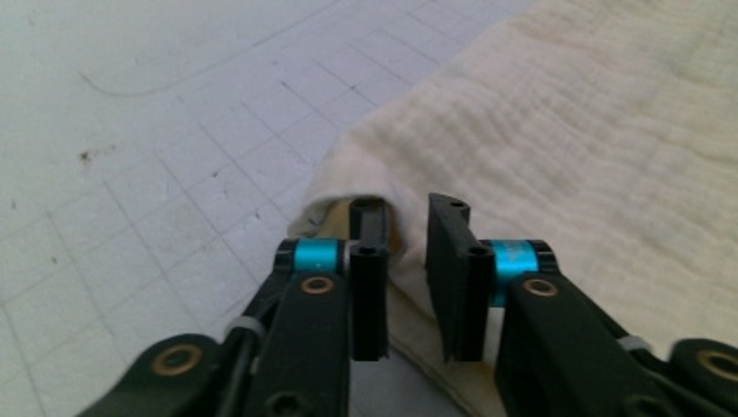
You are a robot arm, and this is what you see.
how far away is pixel (190, 324) from the camera in this shot
1. 20.8 centimetres
2. 39.9 centimetres
3. 76.2 centimetres
4. 10.9 centimetres
4. 10.9 centimetres
how far away is pixel (531, 75) from the camera in this shot
1. 23.7 centimetres
2. 15.7 centimetres
3. 10.4 centimetres
2. 15.7 centimetres
how far away is pixel (157, 185) from the camera in this shot
1. 25.3 centimetres
2. 13.6 centimetres
2. 13.6 centimetres
how far away is pixel (404, 28) from the camera in this shot
1. 10.9 centimetres
2. 18.8 centimetres
2. 18.8 centimetres
how far away is pixel (317, 391) from the camera in this shot
1. 4.7 centimetres
2. 9.5 centimetres
3. 2.4 centimetres
4. 1.2 centimetres
1. 4.7 centimetres
how far away is pixel (185, 231) from the camera in this shot
1. 12.6 centimetres
2. 38.2 centimetres
3. 21.9 centimetres
4. 66.6 centimetres
1. 12.6 centimetres
distance camera pixel (681, 336)
1. 10.5 centimetres
2. 24.9 centimetres
3. 38.4 centimetres
4. 16.2 centimetres
1. 10.5 centimetres
